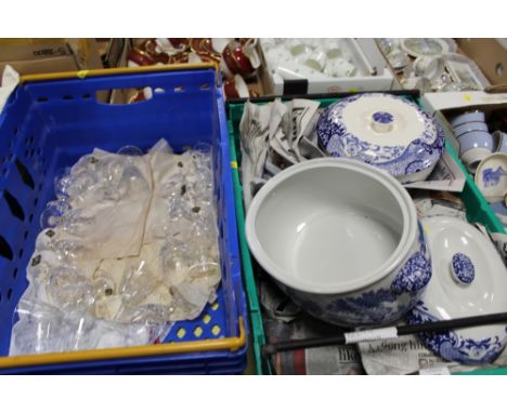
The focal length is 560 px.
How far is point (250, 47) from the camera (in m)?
1.401
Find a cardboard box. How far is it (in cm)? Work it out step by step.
Location: (341, 84)
Endpoints: (271, 88), (387, 66)
Size in the image = √((387 − 271)² + (88 − 66)²) = 118 px
Real size ≈ 26.0 cm
Depth = focal length × real size ÷ size in the image = 560 × 26.0 ÷ 118 = 123.4 cm
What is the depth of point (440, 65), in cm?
138.2
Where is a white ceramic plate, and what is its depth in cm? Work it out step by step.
Location: (428, 47)
Endpoints: (401, 45), (456, 47)
Size in the image = √((456 − 401)² + (47 − 45)²) = 55 px
Real size ≈ 14.6 cm
Depth = focal length × real size ÷ size in the image = 560 × 14.6 ÷ 55 = 148.7 cm
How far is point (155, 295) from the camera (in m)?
1.018
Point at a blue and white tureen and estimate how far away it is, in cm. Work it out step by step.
Location: (382, 134)
Endpoints: (320, 117), (442, 151)
Size in the image = √((442 − 320)² + (151 − 117)²) = 127 px
Real size ≈ 23.5 cm
Depth = focal length × real size ÷ size in the image = 560 × 23.5 ÷ 127 = 103.6 cm
